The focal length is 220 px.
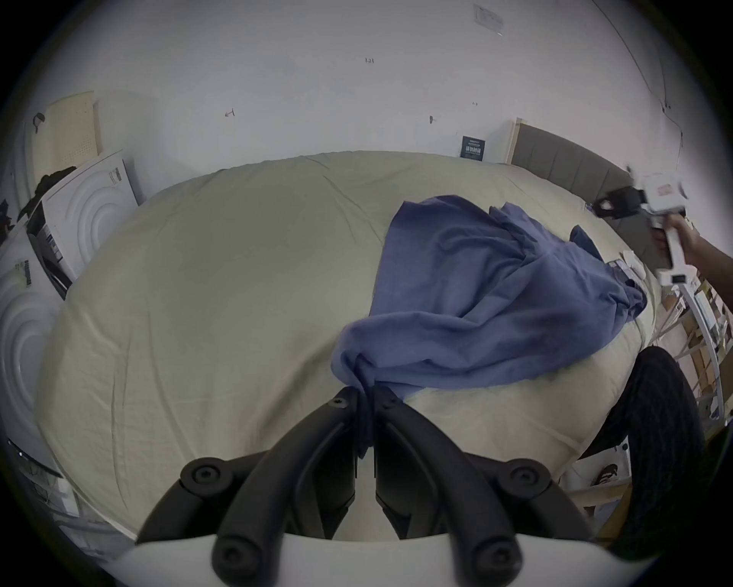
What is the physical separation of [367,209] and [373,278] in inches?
7.09

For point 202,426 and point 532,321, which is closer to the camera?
point 202,426

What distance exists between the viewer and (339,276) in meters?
0.251

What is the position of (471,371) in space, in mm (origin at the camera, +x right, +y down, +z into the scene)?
(99, 73, 181)

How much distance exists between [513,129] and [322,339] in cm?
160.0

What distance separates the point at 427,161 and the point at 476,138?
2.105 feet

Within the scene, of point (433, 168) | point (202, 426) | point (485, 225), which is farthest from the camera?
point (433, 168)

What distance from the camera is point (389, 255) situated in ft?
0.904

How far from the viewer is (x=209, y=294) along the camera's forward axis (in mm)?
224

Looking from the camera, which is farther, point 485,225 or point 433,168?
point 433,168

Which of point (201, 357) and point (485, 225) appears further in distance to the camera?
point (485, 225)

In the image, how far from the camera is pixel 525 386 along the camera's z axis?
6.89 inches

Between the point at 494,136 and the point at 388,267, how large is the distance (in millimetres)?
1395

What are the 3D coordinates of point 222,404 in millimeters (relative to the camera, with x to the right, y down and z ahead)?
(-124, 95, 144)

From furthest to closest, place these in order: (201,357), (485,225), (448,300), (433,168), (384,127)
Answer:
(384,127), (433,168), (485,225), (448,300), (201,357)

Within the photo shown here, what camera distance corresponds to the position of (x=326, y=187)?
44.9 cm

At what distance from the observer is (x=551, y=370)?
17.8cm

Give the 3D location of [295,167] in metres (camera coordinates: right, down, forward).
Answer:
(-0.232, -0.412, 0.604)

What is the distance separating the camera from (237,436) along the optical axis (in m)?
0.128

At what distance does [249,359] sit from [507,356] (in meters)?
0.253

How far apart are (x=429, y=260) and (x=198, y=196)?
669 mm

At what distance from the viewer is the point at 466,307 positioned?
229 mm

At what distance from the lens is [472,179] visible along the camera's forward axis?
0.584m
